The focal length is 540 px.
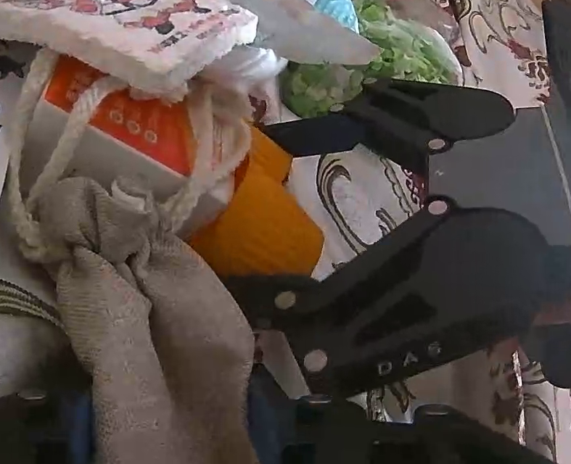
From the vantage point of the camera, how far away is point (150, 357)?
12.4 centimetres

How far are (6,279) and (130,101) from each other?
6.9cm

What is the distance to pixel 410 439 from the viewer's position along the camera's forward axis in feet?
0.298

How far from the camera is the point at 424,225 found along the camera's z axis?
18.1cm

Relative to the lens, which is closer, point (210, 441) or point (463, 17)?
point (210, 441)

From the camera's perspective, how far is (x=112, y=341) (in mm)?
121

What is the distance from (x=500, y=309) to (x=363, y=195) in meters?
0.169

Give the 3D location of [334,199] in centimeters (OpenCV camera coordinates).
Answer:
(2.7, -1.8, 29.6)

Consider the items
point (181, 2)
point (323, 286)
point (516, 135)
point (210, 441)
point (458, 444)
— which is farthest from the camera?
point (516, 135)

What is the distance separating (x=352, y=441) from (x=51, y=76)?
5.07 inches

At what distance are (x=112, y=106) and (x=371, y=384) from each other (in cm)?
11.6

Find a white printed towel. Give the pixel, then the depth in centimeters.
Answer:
(97,23), 13.1 centimeters

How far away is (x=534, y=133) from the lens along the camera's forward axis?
0.197 m

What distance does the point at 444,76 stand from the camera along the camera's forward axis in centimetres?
34.0

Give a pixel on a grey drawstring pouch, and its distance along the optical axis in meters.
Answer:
(161, 319), 0.137 meters

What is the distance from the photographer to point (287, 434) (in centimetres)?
9.8

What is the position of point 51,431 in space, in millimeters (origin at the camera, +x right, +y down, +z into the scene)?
(-40, 36, 85)

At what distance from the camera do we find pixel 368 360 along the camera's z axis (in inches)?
6.05

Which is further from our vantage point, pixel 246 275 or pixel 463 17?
pixel 463 17
